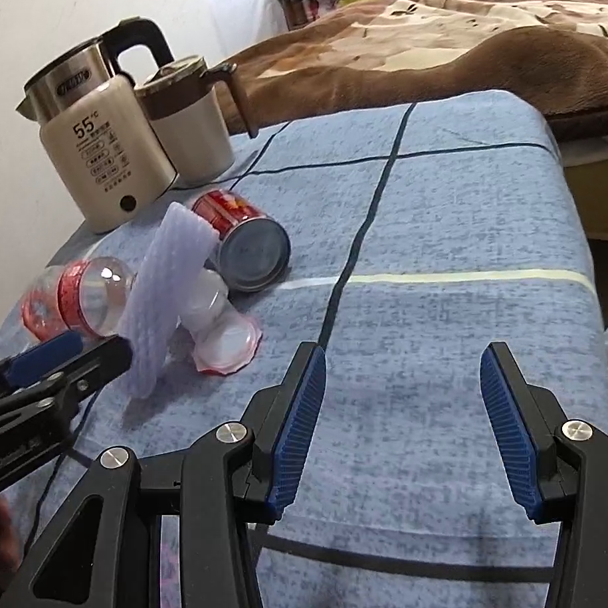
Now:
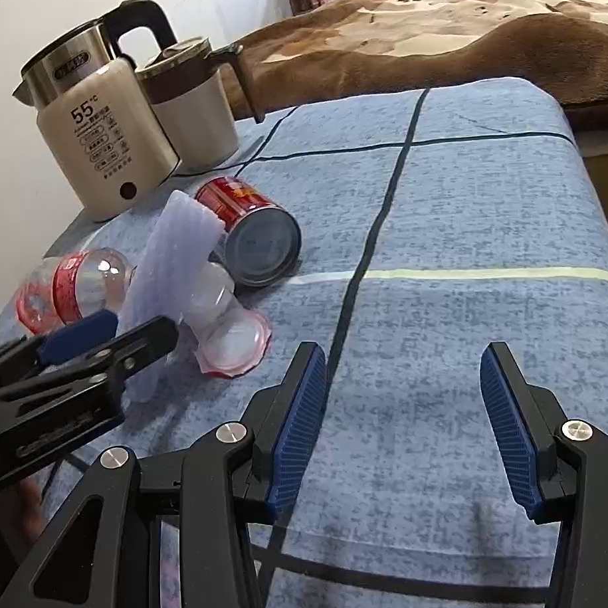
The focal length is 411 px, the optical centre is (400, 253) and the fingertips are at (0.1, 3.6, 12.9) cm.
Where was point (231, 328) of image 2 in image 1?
[226, 330]
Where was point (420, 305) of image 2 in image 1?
[399, 306]
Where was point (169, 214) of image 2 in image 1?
[167, 224]
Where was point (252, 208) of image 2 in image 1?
[244, 218]
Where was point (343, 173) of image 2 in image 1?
[332, 185]
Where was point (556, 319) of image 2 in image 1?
[525, 318]
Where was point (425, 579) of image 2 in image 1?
[398, 557]
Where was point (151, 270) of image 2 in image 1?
[151, 276]
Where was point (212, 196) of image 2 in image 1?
[207, 208]
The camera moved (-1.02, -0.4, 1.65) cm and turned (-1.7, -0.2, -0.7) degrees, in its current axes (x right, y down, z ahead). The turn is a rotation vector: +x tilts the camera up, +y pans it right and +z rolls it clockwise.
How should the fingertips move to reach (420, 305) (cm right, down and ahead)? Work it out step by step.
In image 1: (399, 306)
Lens distortion: small
With the camera's turn undone = (399, 306) rotated by (1.7, 0.2, 0.7) degrees = (400, 294)
Parallax in x = 400 - 420 = -20 px
Pixels from centre = 400 - 400 = 0 px
Depth = (focal length · move right - pixels from centre · move ahead) / parallax = (411 · (-1.02) - 0 · 1.65) / (-20) = (-419.22 - 0) / (-20) = -419.22 / (-20) = 21.0 cm
Right of the camera = (x - centre x) · depth / focal length = (420 - 400) · 21.0 / 411 = 1.0 cm
Down from the camera = (y - centre y) · depth / focal length = (305 - 253) · 21.0 / 411 = 2.7 cm
From the fingertips = (right, down, depth) - fingertips = (1.0, 2.7, 21.0) - (0.1, 3.6, 12.9) = (0.9, -0.9, 8.1) cm
Between the fingers? no
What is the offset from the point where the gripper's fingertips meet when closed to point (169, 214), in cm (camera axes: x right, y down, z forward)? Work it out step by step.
In image 1: (167, 224)
Lens distortion: too large to triangulate
Depth by eye ≈ 17.8 cm
Right of the camera ≈ -11.3 cm
Down from the camera ≈ -1.9 cm
From the fingertips = (right, down, depth) - fingertips = (-11.3, -1.9, 17.8) - (0.1, 3.6, 12.9) = (-11.4, -5.5, 4.9) cm
Between the fingers? no
